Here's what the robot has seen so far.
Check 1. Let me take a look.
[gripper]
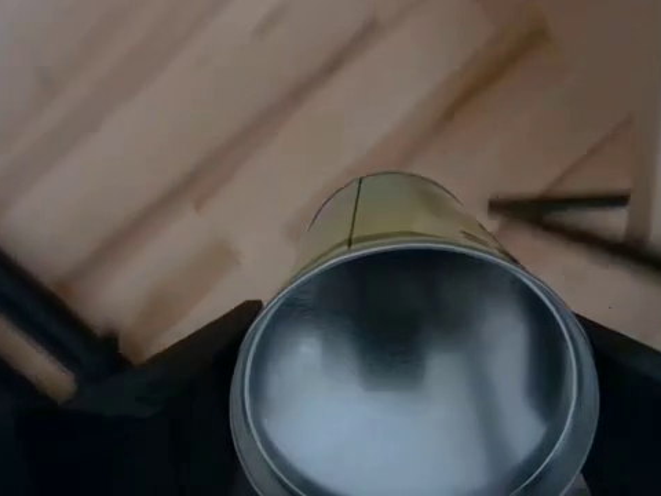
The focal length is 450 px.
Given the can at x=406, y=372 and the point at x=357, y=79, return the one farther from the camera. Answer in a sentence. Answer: The point at x=357, y=79 is more distant.
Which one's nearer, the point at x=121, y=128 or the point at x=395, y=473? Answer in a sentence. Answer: Pretty sure it's the point at x=395, y=473.
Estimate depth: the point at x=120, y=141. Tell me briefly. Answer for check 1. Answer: Estimated at 258 millimeters.
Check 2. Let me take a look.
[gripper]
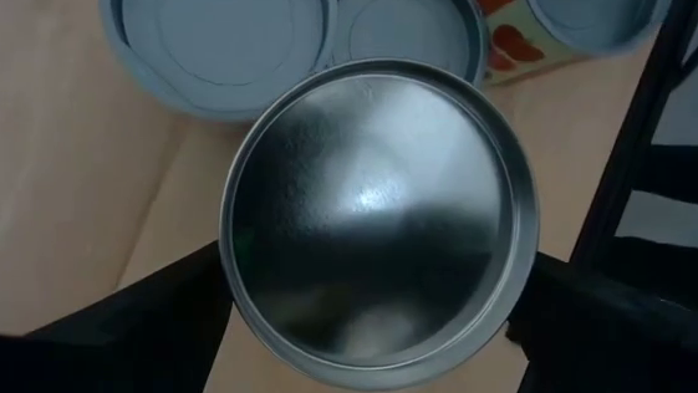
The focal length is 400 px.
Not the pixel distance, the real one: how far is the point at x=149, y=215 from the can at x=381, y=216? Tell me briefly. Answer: 109 millimeters
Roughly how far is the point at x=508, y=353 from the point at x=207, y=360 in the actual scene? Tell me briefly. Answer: Looks like 163 millimeters.
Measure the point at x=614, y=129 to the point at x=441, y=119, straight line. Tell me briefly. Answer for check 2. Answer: roughly 171 millimeters
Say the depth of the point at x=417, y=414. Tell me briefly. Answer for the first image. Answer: Close to 104 millimeters.
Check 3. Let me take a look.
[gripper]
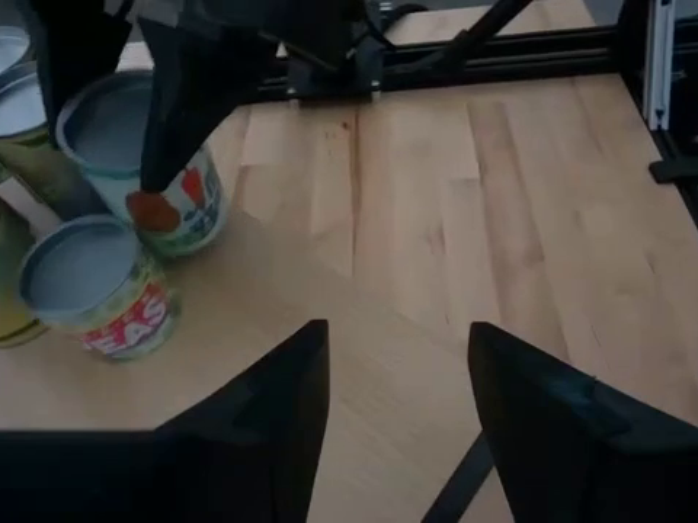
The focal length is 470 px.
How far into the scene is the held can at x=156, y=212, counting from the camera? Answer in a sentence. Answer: I'd say 241 millimeters.
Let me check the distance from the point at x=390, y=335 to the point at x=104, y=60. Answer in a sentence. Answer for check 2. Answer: I get 142 millimeters.
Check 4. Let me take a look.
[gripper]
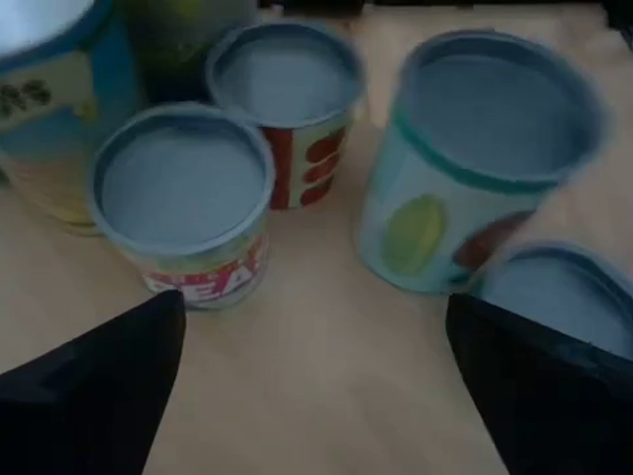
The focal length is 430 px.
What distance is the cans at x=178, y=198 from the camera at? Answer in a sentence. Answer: It's about 134 millimeters away.
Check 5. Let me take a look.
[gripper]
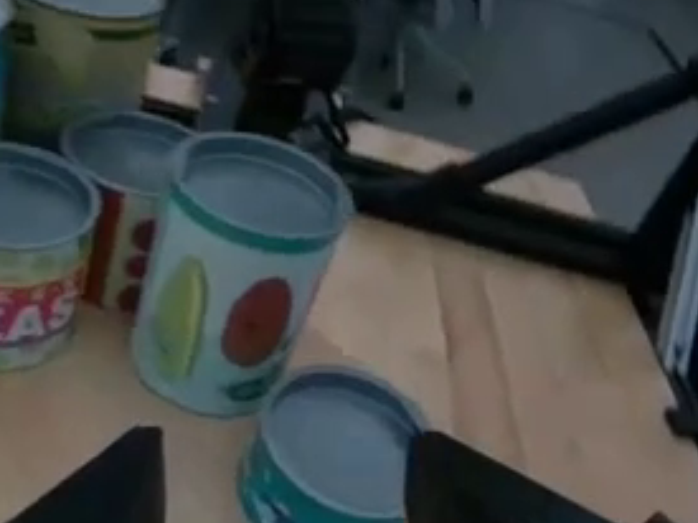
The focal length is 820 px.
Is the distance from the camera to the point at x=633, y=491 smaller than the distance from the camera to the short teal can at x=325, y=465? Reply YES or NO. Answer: NO.
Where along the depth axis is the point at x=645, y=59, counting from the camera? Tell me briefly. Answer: 4451 millimeters, roughly.
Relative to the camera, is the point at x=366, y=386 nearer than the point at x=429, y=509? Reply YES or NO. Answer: NO.
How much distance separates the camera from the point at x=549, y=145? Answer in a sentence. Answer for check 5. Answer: The point at x=549, y=145 sits about 746 millimeters away.
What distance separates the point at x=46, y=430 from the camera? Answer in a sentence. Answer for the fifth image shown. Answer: The camera is 264 millimeters from the point at x=46, y=430.
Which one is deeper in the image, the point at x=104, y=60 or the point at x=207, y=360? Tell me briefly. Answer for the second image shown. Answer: The point at x=104, y=60.
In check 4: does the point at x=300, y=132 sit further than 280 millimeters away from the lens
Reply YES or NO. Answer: NO.
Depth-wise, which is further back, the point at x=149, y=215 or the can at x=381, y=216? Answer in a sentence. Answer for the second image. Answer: The point at x=149, y=215 is deeper.
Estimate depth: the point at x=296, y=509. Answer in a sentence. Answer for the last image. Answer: It's 250 millimeters away.
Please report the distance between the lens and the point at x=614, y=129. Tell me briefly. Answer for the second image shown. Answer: Depth: 208 millimeters.
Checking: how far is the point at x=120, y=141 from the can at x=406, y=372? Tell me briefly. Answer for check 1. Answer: roughly 222 millimeters
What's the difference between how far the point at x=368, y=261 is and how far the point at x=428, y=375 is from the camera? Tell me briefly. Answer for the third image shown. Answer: About 222 millimeters.
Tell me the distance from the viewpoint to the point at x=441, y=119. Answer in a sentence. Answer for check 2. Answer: I'd say 84 millimeters.
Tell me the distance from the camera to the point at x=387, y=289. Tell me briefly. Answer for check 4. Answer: 184 millimeters, roughly.
